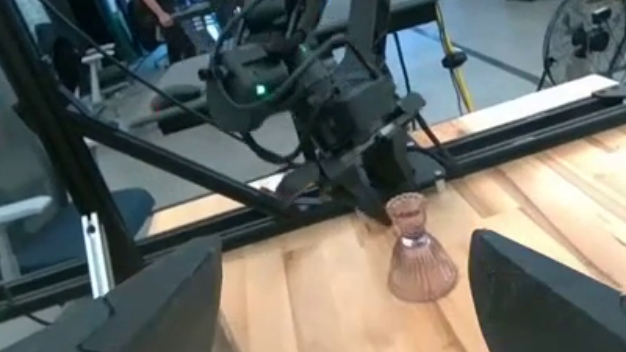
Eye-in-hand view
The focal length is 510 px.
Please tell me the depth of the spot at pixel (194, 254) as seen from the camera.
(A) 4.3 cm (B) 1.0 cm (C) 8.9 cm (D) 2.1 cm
C

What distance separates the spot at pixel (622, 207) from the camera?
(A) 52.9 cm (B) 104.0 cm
A

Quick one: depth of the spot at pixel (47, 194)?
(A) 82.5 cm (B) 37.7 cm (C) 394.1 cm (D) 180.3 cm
D

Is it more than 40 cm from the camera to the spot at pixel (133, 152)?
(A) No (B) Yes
B

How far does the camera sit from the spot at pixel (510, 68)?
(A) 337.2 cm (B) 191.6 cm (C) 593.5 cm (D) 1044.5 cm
A

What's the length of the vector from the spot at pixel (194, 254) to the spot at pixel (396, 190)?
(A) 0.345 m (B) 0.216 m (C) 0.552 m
C

